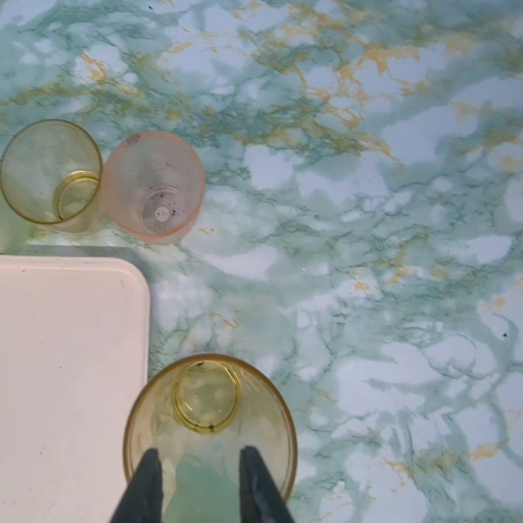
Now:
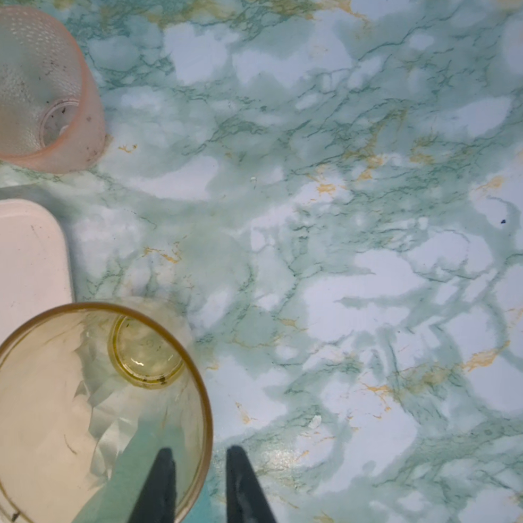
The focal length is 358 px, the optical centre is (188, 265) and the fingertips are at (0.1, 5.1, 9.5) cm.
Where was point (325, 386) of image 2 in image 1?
[350, 455]
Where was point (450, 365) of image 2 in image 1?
[458, 452]
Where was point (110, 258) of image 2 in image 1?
[181, 316]
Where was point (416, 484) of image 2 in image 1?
out of view
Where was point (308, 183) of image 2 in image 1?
[347, 279]
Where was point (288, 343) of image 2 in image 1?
[321, 411]
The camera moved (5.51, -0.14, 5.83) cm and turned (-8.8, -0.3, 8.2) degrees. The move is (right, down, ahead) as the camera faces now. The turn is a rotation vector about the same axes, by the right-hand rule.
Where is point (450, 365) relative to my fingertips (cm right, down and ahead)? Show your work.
In image 1: (458, 452)
Lens distortion: small, but non-square pixels can throw off triangulation
Depth ≈ 26.4 cm
Right of the camera ≈ 19.2 cm
Down from the camera ≈ 6.9 cm
Offset = (right, down, depth) − fingertips = (19.2, 6.9, 26.4) − (0.1, 5.1, 9.5) = (19.1, 1.8, 16.9) cm
Would the fingertips close on that exact spot? no
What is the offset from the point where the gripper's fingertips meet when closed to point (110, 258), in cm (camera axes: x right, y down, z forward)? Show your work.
In image 1: (181, 316)
Lens distortion: small
Corrected for the turn = (181, 316) rotated by (8.8, 0.3, -8.2) degrees = (186, 261)
Disparity in x = 186 − 110 = 76 px
Pixels from centre = 186 − 188 = -2 px
Depth = (focal length × move right − pixels from centre × move ahead) / disparity = (358 × 5.51 − (-2) × 5.83) / 76 = (1972.58 − (-11.66)) / 76 = 1984.24 / 76 = 26.1 cm
Right of the camera = (x − centre x) × depth / focal length = (110 − 188) × 26.1 / 358 = -5.7 cm
Down from the camera = (y − centre y) × depth / focal length = (258 − 265) × 26.1 / 358 = -0.5 cm
Offset = (right, down, depth) − fingertips = (-5.7, -0.5, 26.1) − (0.1, 5.1, 9.5) = (-5.8, -5.6, 16.6) cm
Would the fingertips close on that exact spot? no
